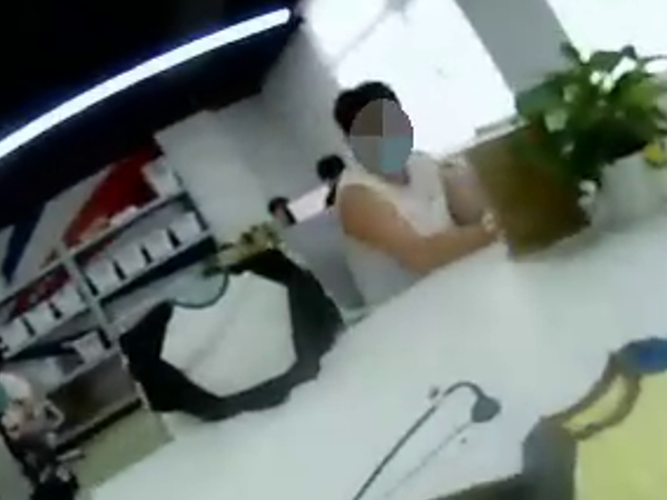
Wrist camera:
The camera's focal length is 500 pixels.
* **the spot at pixel [395, 313] camera range:** 3.5 ft
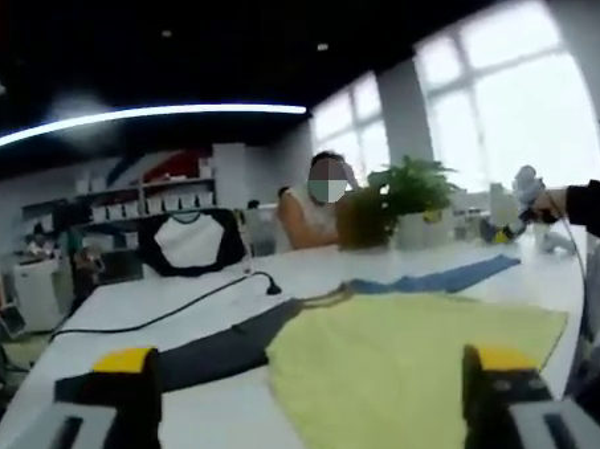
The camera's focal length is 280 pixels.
* **the spot at pixel [378, 350] camera range:** 1.0 ft
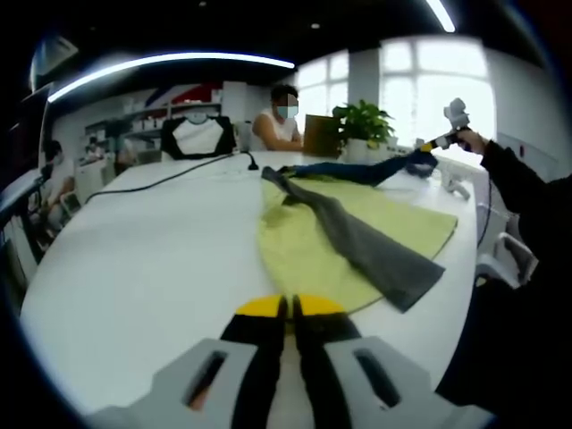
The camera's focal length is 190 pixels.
* **the spot at pixel [248, 201] camera range:** 1.0 ft
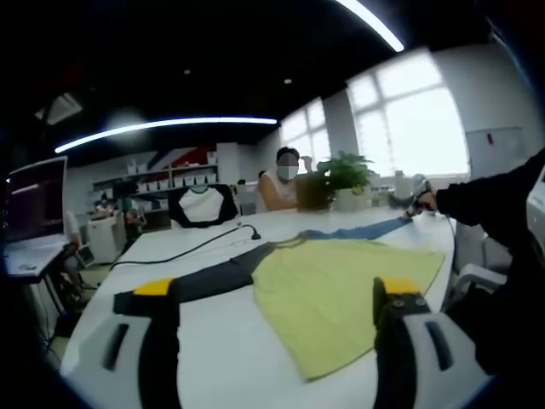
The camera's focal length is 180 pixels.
* **the spot at pixel [380, 203] camera range:** 3.3 ft
